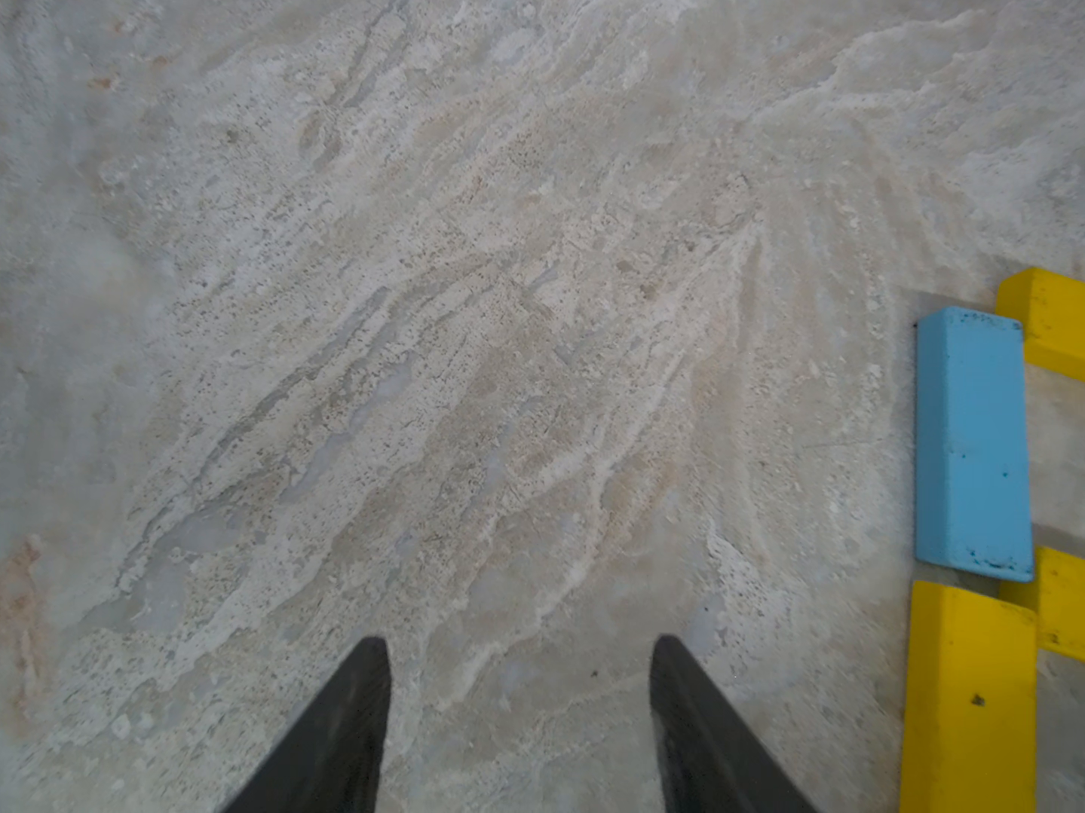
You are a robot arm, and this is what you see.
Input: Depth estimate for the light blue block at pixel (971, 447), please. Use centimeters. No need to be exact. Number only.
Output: 18
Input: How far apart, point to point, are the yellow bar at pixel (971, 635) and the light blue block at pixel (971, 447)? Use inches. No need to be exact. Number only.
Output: 2
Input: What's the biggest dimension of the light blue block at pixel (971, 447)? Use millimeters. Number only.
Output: 86
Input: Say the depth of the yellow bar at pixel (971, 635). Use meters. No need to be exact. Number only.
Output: 0.16
